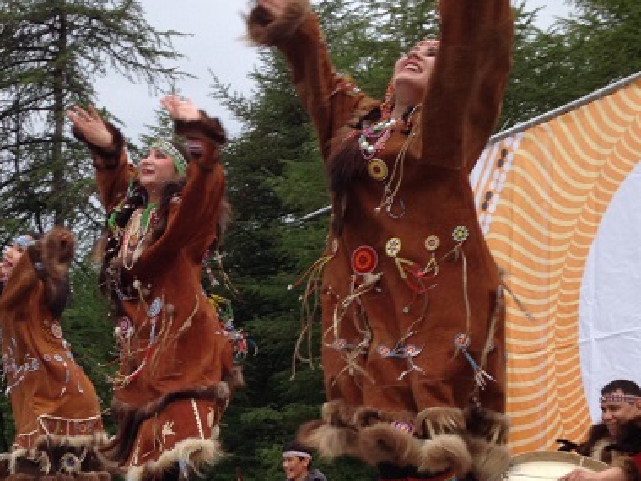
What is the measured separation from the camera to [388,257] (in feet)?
16.2

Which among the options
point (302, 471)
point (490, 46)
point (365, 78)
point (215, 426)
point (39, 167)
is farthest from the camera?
point (39, 167)

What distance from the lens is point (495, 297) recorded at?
4.94m

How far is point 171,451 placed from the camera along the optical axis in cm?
615

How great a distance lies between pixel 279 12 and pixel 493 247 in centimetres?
449

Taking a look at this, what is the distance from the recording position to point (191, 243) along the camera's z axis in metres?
6.41

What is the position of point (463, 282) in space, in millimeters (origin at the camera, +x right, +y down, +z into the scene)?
(497, 148, 4845)

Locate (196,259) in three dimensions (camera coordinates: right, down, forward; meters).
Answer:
(-0.59, 0.09, 6.52)

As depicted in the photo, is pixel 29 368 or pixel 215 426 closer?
pixel 215 426

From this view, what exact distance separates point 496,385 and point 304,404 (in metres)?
11.6

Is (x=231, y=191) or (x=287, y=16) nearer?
(x=287, y=16)

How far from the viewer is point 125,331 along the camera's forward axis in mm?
6569

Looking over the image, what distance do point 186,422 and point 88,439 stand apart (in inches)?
69.2

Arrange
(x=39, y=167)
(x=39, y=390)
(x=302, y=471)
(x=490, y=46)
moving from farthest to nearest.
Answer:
(x=39, y=167) > (x=302, y=471) > (x=39, y=390) > (x=490, y=46)

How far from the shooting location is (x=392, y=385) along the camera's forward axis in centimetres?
482

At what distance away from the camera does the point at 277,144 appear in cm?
1980

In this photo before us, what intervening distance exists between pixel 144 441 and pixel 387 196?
2.01 m

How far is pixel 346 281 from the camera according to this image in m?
5.09

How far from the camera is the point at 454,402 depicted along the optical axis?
15.6 feet

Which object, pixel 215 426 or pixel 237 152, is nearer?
pixel 215 426

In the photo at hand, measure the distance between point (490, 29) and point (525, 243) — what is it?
4568 mm

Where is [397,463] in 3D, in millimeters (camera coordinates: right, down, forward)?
(259, 752, 4653)

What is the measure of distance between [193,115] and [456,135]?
1.57 meters
